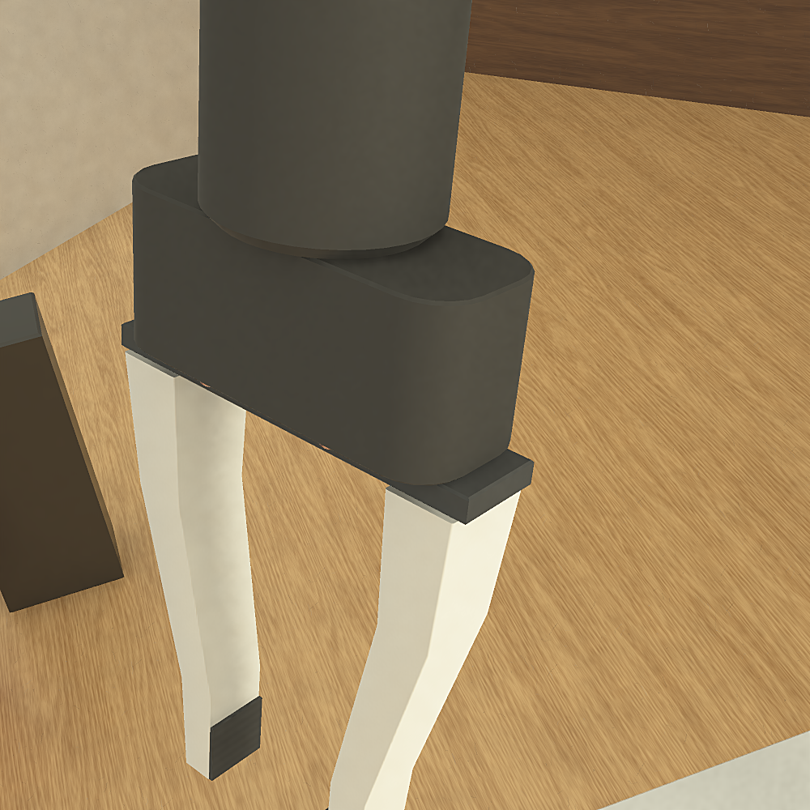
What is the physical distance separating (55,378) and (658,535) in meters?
0.86

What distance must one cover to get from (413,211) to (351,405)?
0.121 feet

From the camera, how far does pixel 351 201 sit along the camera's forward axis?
0.23 m

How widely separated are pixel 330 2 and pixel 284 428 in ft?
0.29

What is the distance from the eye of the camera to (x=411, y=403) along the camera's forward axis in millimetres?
229

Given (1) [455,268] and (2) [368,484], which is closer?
(1) [455,268]

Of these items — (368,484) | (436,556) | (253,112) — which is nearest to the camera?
(253,112)

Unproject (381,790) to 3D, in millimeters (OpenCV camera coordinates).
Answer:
(-5, 87, 292)

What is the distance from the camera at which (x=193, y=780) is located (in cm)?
159.0

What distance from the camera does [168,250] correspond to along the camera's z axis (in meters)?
0.26

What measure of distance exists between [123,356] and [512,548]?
0.96 meters

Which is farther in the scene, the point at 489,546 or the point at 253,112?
the point at 489,546

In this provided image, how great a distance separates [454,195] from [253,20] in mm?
2666

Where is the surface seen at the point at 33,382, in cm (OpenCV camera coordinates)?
(-49.2, -2.9, 171.2)

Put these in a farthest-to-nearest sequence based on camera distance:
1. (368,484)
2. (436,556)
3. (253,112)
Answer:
(368,484)
(436,556)
(253,112)

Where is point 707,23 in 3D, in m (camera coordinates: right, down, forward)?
(0.694, -0.876, 2.965)

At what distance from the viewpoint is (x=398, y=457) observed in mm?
235

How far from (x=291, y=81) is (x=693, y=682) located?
4.930 feet

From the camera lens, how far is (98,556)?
1.89 m

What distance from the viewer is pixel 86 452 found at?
189.8 cm

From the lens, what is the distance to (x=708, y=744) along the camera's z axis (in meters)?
1.53

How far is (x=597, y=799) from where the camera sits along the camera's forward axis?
1488 mm
